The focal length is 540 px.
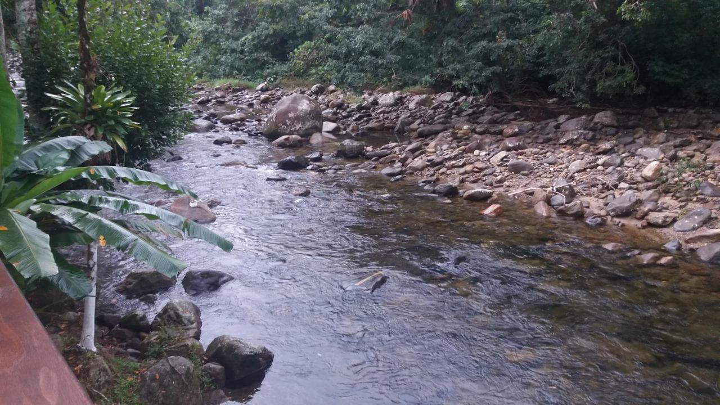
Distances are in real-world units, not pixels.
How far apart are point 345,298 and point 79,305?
2882mm

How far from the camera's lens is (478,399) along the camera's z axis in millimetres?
4719

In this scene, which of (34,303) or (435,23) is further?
(435,23)

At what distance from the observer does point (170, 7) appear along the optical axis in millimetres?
17500

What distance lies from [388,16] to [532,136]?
5.24 metres

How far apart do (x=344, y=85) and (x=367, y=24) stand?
6.17 ft

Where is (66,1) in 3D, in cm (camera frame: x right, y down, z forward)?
(-446, -304, 823)

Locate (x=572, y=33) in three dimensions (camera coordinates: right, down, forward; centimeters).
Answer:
(454, -360, 1156)

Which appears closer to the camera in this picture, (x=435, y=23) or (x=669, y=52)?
(x=669, y=52)

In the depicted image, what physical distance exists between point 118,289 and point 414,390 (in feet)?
12.3

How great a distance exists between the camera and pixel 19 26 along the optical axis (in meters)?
7.37

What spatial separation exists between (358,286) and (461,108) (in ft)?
34.1

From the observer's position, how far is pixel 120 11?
875 centimetres

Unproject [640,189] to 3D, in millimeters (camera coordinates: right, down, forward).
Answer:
(4893, -231, 9461)

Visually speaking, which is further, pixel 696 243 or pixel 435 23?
pixel 435 23

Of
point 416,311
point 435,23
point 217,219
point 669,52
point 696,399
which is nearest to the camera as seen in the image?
point 696,399

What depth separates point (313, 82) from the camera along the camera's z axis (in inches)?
992

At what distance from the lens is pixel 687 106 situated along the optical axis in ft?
38.8

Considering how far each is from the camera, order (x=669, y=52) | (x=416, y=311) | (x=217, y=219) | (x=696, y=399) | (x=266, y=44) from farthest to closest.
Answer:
(x=266, y=44) → (x=669, y=52) → (x=217, y=219) → (x=416, y=311) → (x=696, y=399)

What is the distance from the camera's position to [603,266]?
24.2 ft

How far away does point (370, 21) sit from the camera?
1545 cm

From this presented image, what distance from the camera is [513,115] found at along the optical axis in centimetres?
1441

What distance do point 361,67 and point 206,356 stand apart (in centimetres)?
1122
